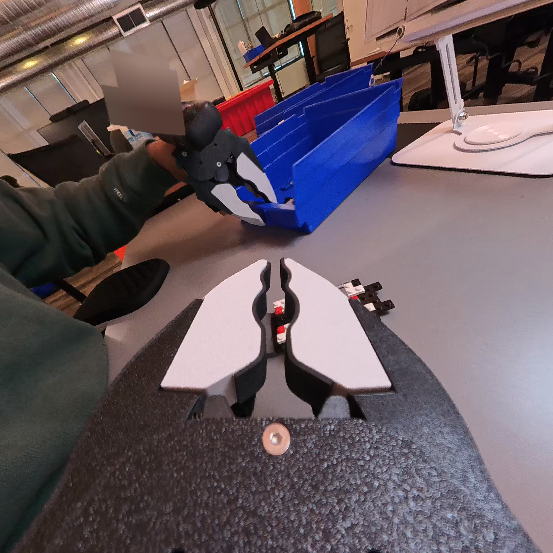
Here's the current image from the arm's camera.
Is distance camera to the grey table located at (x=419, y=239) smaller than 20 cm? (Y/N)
N.
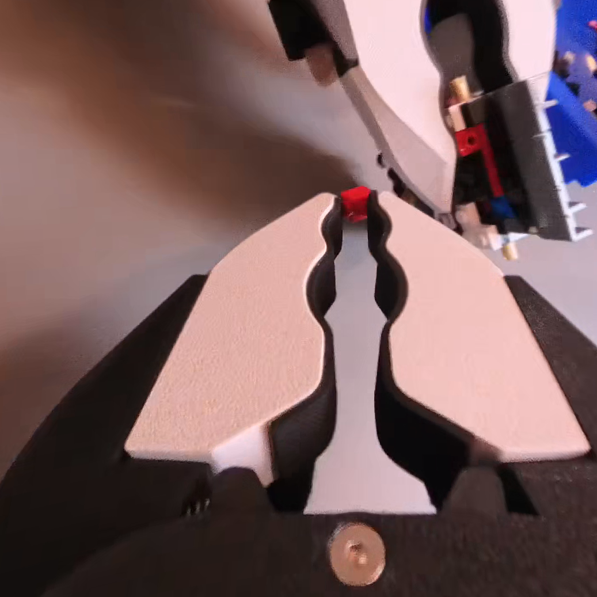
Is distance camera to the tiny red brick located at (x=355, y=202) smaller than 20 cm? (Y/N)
Y.
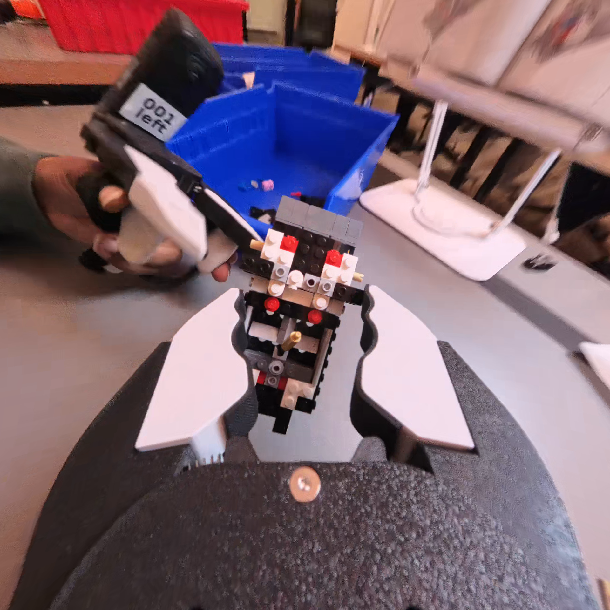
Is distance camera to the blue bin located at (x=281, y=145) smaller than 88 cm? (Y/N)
Y.
